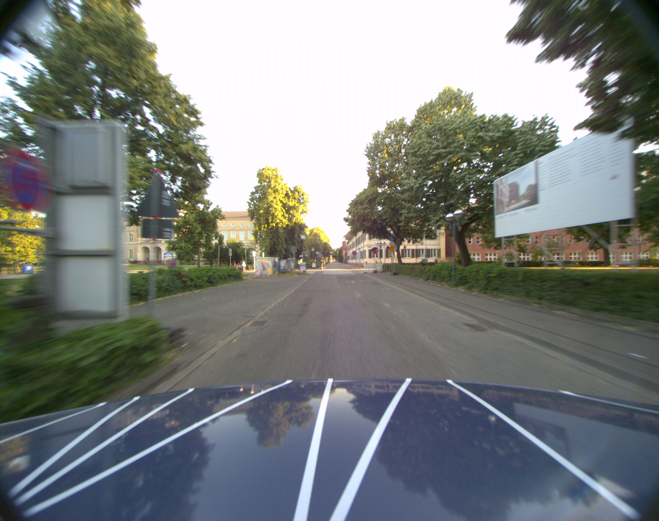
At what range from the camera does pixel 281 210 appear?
45.9 metres

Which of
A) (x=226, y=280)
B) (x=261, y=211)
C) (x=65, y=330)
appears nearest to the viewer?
(x=65, y=330)

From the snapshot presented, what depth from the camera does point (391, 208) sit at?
22563mm

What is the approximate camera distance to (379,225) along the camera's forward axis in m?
24.3

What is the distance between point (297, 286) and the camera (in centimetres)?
1510

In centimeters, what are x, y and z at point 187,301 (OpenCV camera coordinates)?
(-570, 153, 921)

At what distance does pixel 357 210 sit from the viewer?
2297 cm

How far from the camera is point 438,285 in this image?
13.5m

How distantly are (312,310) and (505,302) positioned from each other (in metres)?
6.85

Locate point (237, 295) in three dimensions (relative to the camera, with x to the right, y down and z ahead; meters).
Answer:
(-4.30, 1.52, 10.70)

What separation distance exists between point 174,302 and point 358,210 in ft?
54.4

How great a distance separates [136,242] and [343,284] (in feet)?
42.7

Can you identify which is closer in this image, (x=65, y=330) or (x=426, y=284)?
(x=65, y=330)

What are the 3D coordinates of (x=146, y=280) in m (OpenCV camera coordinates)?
(-2.93, 0.27, 3.68)

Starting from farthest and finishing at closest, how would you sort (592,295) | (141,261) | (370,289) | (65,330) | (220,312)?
(370,289), (220,312), (592,295), (141,261), (65,330)

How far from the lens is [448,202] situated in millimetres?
14407

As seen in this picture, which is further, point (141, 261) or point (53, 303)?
point (141, 261)

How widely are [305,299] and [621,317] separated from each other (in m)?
8.94

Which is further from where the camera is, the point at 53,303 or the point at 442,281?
the point at 442,281

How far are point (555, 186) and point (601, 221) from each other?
6.17ft

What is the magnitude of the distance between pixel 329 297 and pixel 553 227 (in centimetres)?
845

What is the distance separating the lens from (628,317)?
486 cm

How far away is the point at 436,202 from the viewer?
1616 cm
